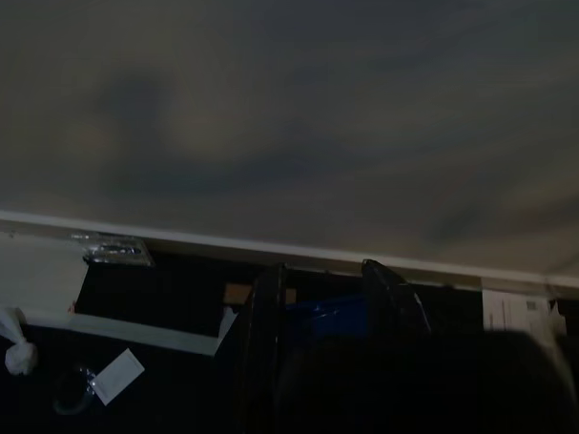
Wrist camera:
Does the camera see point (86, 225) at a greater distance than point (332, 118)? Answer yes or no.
yes

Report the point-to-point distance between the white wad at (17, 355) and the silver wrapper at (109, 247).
roughly 195 mm

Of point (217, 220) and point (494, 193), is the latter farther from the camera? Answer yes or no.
no

